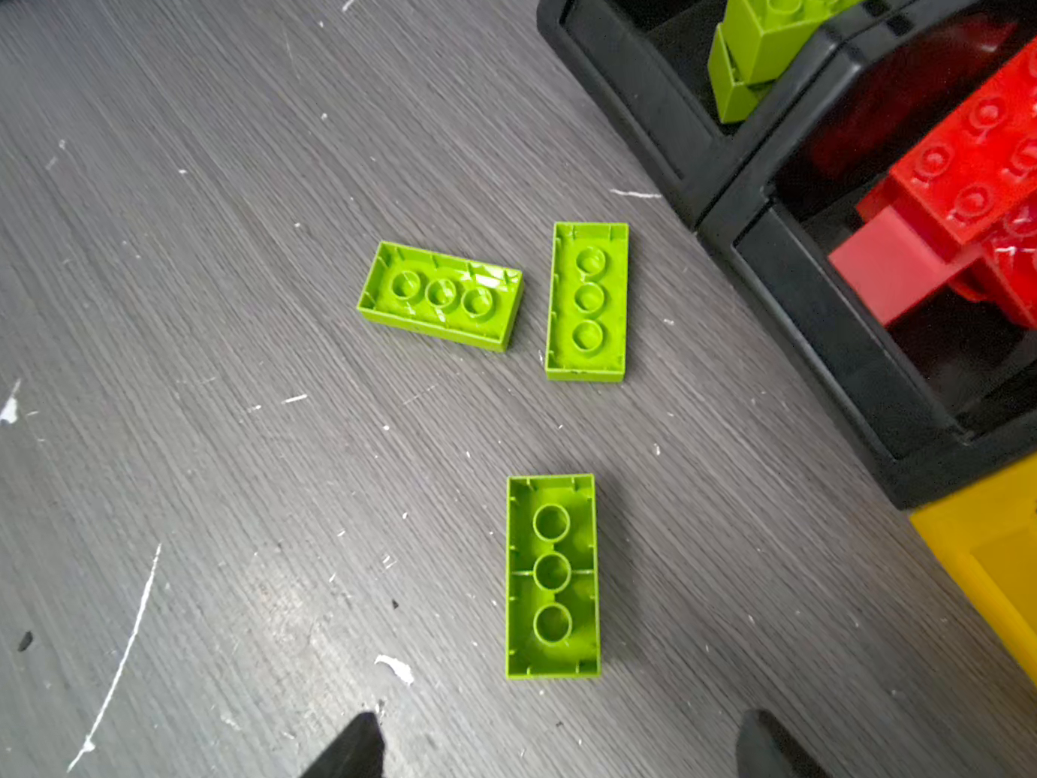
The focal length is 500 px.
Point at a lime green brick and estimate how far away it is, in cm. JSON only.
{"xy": [739, 91], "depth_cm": 21.5}
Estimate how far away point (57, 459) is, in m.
0.216
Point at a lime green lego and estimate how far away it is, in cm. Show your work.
Pixel: (583, 323)
Opposite edges: (551, 301), (626, 303)
Span in the image = √((626 - 551)² + (303 - 301)²) = 75 px
Actual span ≈ 3.1 cm
Distance = focal length × actual span / span in the image = 500 × 3.1 / 75 = 20.7 cm
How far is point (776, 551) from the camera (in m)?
0.194
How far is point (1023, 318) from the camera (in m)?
0.168
